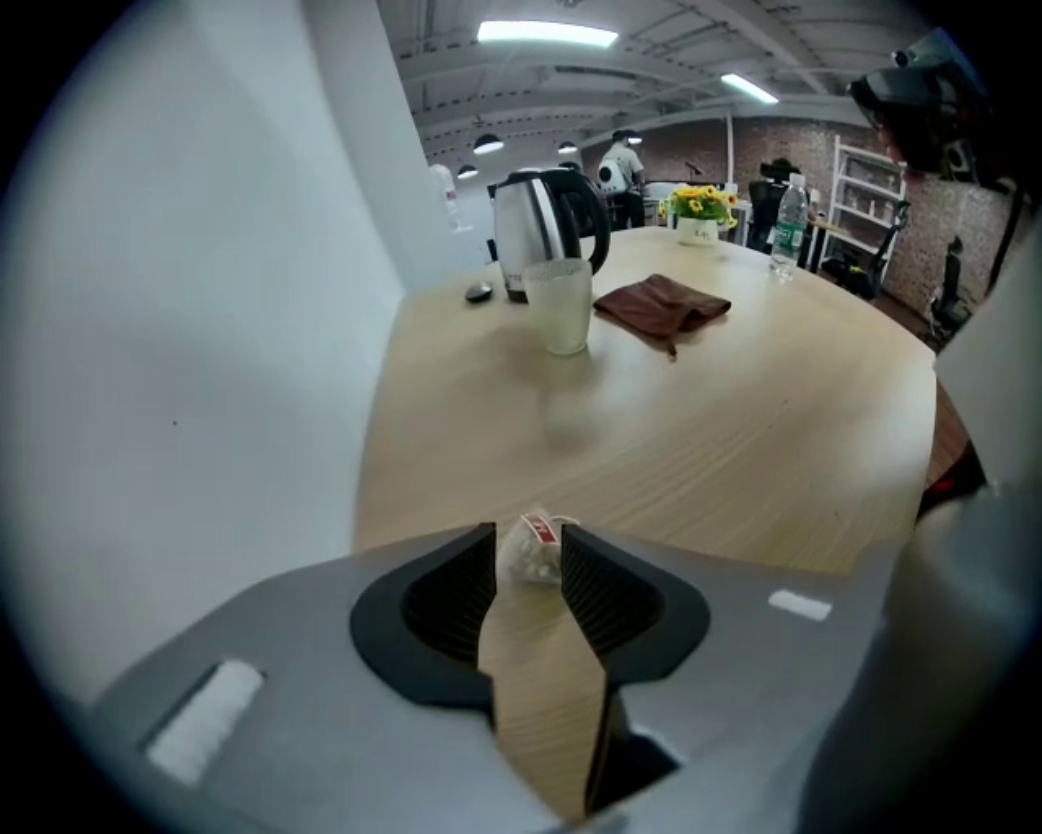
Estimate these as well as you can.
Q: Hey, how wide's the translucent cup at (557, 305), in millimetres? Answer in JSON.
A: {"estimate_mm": 68}
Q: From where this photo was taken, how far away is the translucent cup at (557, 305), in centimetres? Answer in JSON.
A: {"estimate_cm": 25.4}
